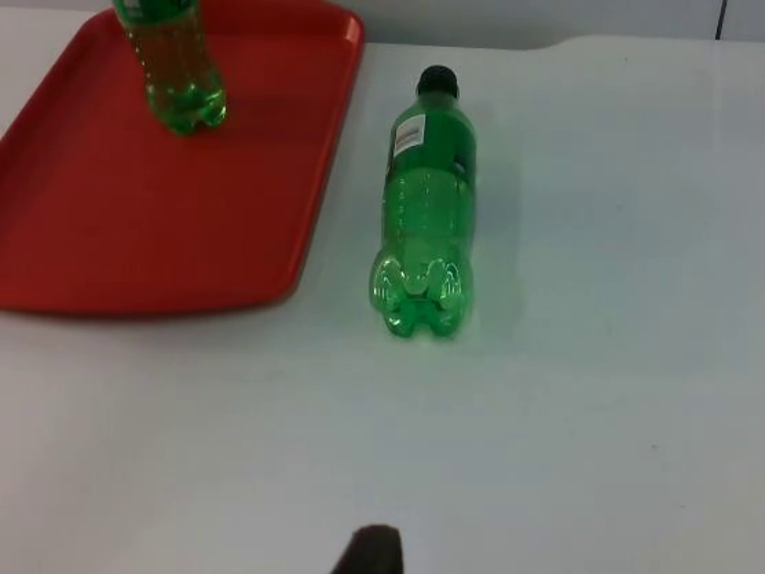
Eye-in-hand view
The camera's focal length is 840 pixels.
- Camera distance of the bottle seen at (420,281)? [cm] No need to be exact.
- about 48 centimeters
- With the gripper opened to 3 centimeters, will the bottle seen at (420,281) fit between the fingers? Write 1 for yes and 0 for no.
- 0
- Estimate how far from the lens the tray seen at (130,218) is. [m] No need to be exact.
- about 0.60 meters
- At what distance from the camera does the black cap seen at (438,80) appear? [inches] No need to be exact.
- about 24 inches
